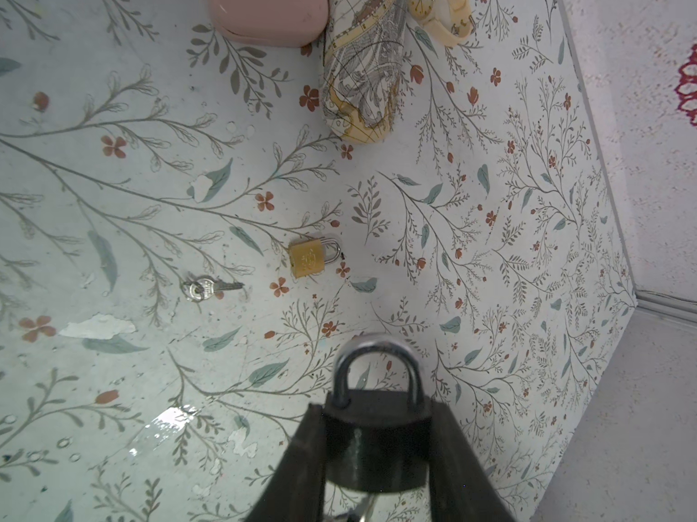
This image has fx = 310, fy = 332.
In the camera image, the black lock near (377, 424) is absent from which side of the key near (201, 289): left or right? left
If an outpainting tool extended the scene outward past the key near (201, 289), away from the black lock, which border would grow, right or left? left
